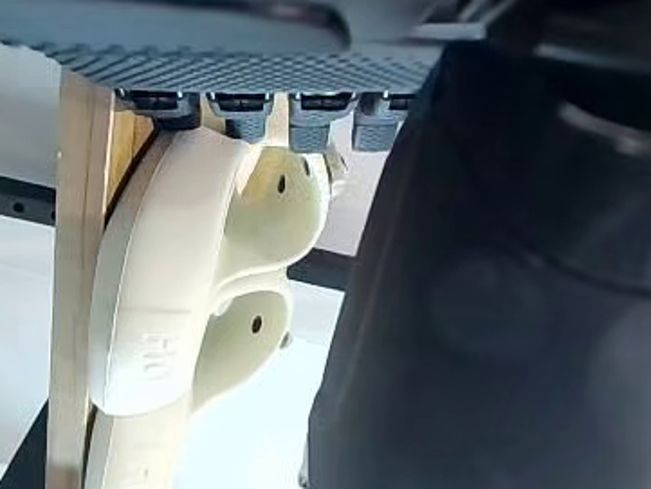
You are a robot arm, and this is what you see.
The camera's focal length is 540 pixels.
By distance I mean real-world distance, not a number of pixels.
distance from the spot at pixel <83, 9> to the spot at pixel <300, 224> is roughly 0.188 meters
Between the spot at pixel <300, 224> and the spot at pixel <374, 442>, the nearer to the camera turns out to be the spot at pixel <374, 442>.
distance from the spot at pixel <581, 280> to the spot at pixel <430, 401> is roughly 0.018 meters
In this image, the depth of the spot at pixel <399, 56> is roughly 0.063 meters.
